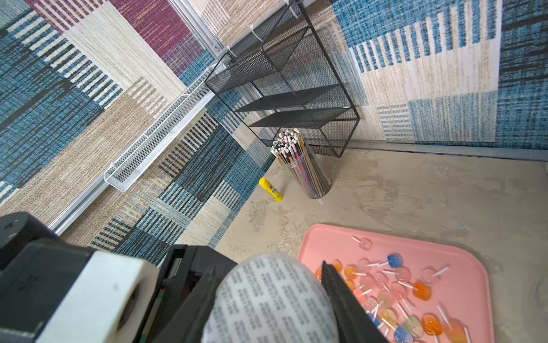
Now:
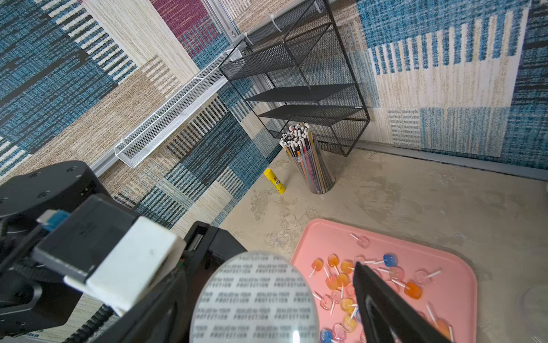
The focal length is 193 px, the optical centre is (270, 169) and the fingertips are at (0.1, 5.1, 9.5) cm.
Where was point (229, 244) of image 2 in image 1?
[212, 264]
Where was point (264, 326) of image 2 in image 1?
out of view
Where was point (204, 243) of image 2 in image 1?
[184, 267]
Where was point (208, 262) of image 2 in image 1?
[192, 284]
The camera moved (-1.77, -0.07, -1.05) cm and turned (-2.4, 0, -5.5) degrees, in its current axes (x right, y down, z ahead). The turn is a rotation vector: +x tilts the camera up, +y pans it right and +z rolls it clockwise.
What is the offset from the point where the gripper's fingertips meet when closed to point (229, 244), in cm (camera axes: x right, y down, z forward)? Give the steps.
In image 1: (212, 264)
Lens distortion: small
With the camera's turn undone = (212, 264) rotated by (2.4, 0, 5.5) degrees = (205, 248)
Shift in x = 205 - 229 = -24 px
Pixels from centre = 205 - 270 = -65 px
Depth = (focal length * move right - pixels from centre * move ahead) / shift = (193 * (-1.77) - (-65) * (-1.05)) / (-24) = (-341.61 - 68.25) / (-24) = -409.86 / (-24) = 17.1 cm
Right of the camera ≈ -3.7 cm
Down from the camera ≈ 6.2 cm
From the fingertips = (right, down, depth) - fingertips = (-3.7, 6.2, 17.1) - (0.1, 5.1, 9.5) = (-3.8, 1.1, 7.6) cm
Is that point where the fingertips would close? no
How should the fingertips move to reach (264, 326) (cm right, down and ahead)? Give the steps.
In image 1: out of view, so can't triangulate
Estimated depth ≈ 7.5 cm
Right of the camera ≈ -0.3 cm
Down from the camera ≈ 5.7 cm
From the fingertips = (right, down, depth) - fingertips = (-0.3, 5.7, 7.5) - (0.1, 5.1, 9.5) = (-0.4, 0.6, -2.0) cm
Is that point where the fingertips would close? yes
